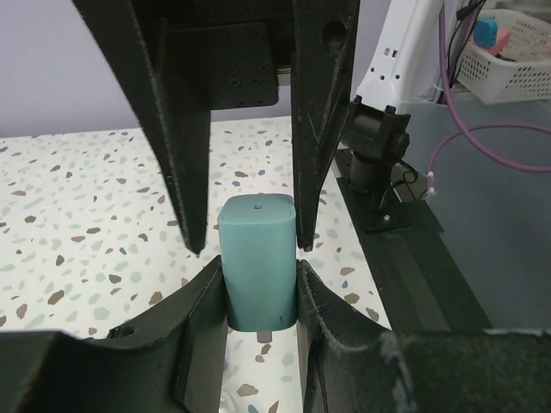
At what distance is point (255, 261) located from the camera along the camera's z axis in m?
0.114

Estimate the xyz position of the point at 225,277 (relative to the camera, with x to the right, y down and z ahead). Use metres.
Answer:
(-0.020, 0.024, 0.120)

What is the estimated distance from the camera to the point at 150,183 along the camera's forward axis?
0.577m

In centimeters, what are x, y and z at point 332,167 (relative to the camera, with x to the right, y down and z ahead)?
(9.2, -7.5, 60.1)

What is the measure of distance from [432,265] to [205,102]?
385mm

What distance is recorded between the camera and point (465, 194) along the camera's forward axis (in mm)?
538

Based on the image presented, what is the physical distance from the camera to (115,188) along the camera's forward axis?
1.864 feet

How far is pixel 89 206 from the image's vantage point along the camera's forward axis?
537mm

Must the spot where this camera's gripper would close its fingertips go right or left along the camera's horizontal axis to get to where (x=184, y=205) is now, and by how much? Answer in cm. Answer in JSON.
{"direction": "left", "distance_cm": 3.0}

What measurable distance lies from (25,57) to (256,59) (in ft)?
2.317

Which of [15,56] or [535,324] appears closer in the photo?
[535,324]

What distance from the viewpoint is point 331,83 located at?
113 millimetres

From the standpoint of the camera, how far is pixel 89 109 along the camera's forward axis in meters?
0.705

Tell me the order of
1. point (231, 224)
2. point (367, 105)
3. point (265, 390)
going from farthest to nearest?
point (367, 105)
point (265, 390)
point (231, 224)

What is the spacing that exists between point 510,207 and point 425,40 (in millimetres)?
297

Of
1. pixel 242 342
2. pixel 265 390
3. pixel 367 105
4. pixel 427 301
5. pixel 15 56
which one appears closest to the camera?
pixel 265 390

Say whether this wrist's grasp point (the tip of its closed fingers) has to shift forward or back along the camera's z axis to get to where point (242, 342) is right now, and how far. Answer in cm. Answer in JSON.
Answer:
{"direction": "forward", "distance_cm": 22.8}

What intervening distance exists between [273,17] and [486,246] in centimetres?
45.7

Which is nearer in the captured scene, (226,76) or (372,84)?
(226,76)

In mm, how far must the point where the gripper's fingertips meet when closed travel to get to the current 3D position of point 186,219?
39

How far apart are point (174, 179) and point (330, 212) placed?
1.343 ft

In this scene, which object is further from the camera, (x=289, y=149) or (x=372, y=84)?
(x=289, y=149)

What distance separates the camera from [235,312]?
4.77 inches

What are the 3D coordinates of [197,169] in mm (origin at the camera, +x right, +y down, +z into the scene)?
(-36, -17, 144)

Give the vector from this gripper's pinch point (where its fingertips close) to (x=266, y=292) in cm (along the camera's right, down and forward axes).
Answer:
(0.3, 0.5, -3.1)

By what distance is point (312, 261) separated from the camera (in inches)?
17.84

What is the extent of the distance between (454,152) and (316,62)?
0.599m
